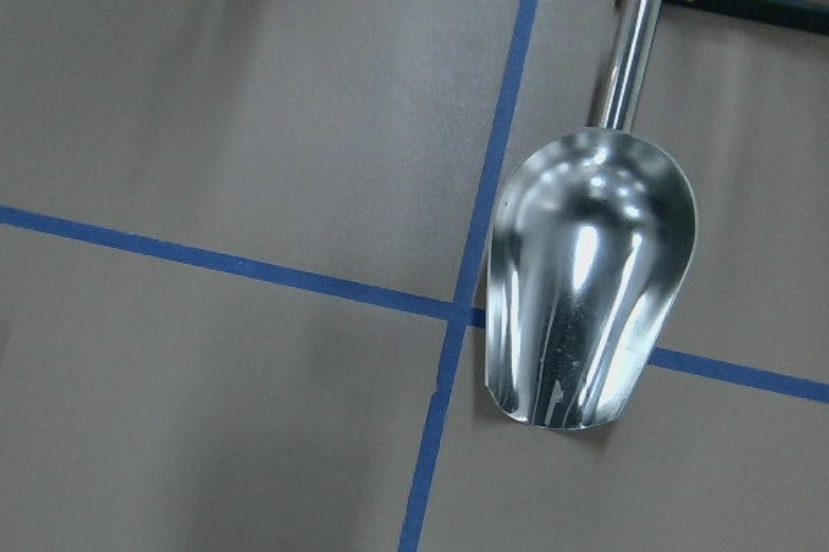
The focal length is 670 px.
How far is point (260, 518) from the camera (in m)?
0.344
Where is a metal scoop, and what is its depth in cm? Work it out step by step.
Pixel: (593, 216)
Endpoints: (497, 206), (695, 220)
Apparent span = √((695 − 497)² + (220 − 206)²) = 198 px
Real span ≈ 9.2 cm
Depth = focal length × real span ÷ apparent span = 670 × 9.2 ÷ 198 = 31.1 cm
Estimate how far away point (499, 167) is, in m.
0.363
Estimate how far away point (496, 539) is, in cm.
33.8
